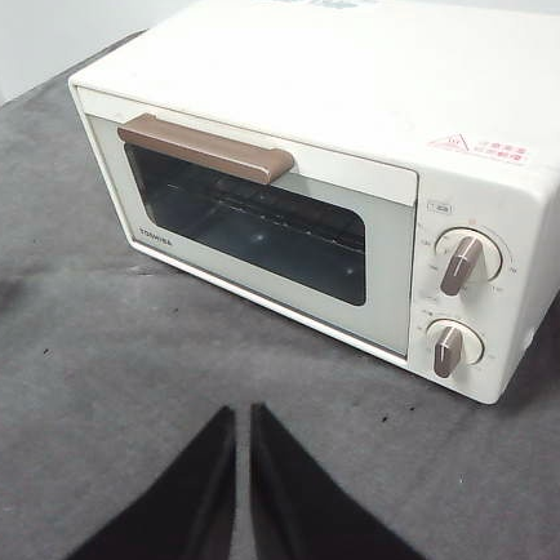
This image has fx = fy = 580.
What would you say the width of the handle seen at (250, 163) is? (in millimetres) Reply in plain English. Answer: The handle seen at (250, 163): about 23 mm.
